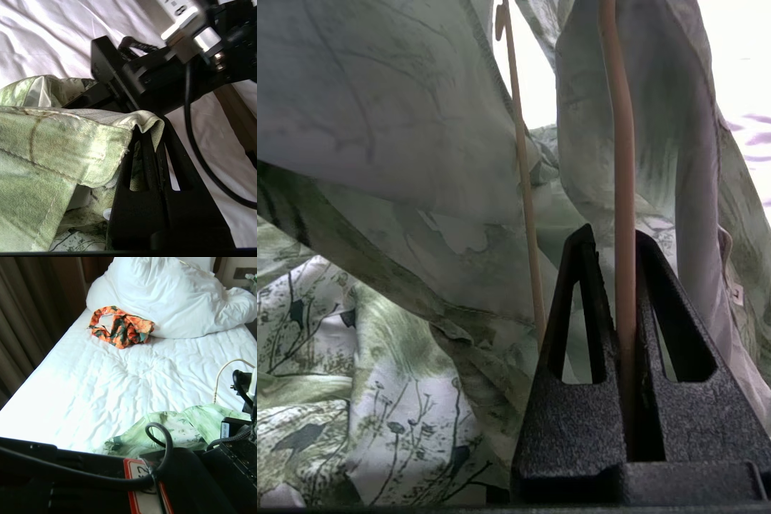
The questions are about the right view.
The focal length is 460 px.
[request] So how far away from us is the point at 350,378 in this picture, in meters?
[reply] 0.299 m or so.
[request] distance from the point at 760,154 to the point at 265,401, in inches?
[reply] The distance is about 17.0 in.
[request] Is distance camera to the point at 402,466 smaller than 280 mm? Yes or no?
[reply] Yes.
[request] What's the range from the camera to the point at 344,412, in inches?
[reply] Somewhere near 9.8 in.
